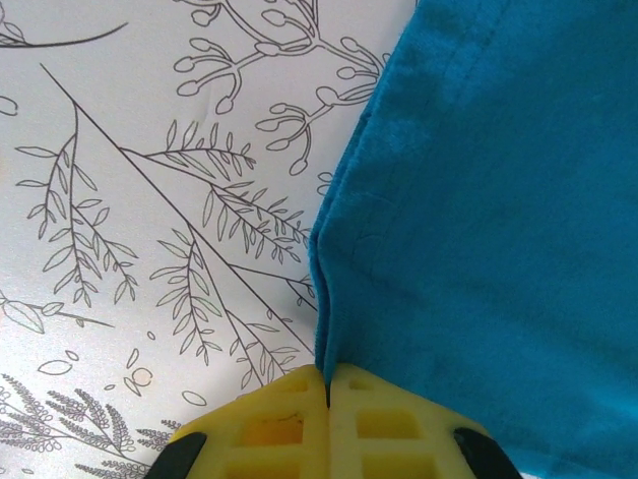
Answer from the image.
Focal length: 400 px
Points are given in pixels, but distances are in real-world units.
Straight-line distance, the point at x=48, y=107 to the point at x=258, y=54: 0.052 meters.
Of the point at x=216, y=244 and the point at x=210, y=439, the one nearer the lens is the point at x=210, y=439.
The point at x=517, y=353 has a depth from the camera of 0.124 meters.
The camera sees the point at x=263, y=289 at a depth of 0.112 meters.
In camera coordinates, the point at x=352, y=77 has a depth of 0.100 meters.
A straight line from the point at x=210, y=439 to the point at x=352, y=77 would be 0.086 meters long.
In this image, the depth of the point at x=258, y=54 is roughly 0.096 meters.
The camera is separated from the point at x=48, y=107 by 0.094 meters.
